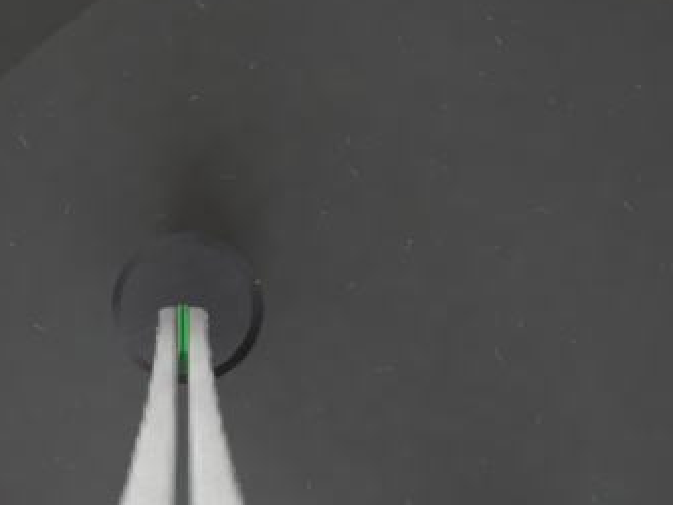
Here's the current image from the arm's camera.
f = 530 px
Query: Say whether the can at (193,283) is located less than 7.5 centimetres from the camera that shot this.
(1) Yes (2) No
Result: (2) No
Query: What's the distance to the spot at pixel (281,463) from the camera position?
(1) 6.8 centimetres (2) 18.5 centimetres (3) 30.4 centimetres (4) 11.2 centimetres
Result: (3) 30.4 centimetres
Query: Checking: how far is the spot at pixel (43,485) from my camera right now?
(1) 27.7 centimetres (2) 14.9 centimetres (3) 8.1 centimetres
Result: (1) 27.7 centimetres
